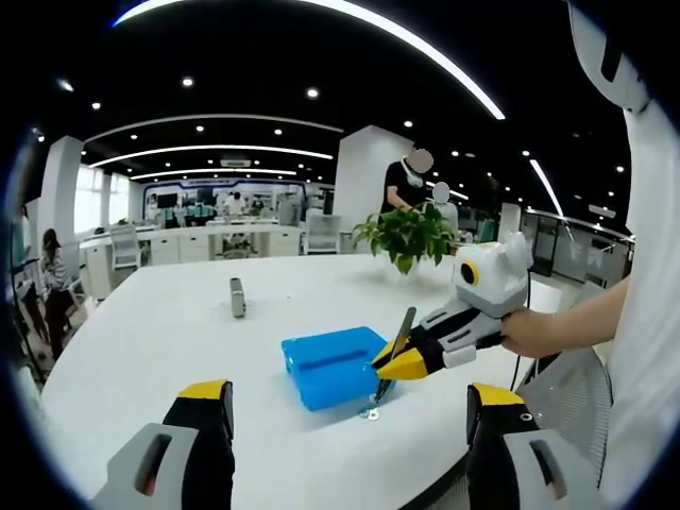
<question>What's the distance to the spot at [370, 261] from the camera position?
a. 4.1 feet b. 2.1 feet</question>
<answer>a.</answer>
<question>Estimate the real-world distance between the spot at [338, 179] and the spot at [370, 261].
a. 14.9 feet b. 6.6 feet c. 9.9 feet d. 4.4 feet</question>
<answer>c.</answer>
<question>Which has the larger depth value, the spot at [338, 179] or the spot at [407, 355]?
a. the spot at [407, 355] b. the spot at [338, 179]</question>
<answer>b.</answer>
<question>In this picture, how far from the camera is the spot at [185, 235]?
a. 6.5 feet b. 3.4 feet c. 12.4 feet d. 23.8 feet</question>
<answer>a.</answer>
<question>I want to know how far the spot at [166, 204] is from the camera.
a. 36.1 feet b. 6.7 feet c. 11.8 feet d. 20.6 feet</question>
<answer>c.</answer>
